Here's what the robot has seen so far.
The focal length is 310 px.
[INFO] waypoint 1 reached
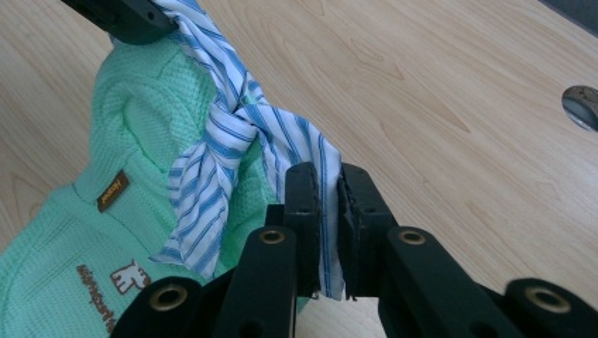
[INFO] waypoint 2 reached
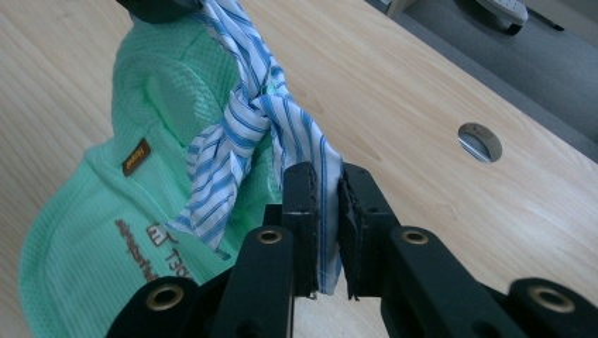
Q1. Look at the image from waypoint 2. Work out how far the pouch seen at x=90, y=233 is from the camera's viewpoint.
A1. 0.207 m

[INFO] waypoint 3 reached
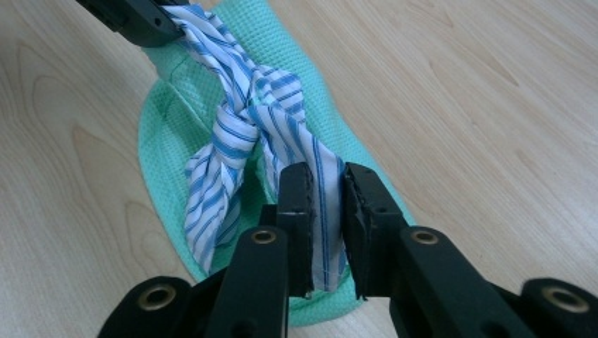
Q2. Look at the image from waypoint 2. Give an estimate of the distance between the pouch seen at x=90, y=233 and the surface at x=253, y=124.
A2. 0.177 m

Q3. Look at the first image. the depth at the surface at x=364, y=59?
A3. 0.274 m

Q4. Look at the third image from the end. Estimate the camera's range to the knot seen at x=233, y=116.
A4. 0.096 m

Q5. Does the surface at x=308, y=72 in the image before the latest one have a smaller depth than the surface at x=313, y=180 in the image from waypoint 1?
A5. no

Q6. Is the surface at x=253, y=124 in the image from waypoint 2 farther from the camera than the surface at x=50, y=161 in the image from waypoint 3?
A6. no

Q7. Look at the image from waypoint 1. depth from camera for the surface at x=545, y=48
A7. 0.290 m

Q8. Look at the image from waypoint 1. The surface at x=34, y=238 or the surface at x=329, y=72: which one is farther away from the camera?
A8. the surface at x=329, y=72

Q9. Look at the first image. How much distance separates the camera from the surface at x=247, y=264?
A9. 0.060 m

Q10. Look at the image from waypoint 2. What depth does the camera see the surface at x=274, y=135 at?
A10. 0.096 m

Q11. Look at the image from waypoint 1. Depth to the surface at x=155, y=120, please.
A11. 0.137 m

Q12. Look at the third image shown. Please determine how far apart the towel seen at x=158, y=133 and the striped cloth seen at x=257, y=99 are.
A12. 0.097 m

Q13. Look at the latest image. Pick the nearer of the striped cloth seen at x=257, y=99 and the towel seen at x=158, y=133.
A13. the striped cloth

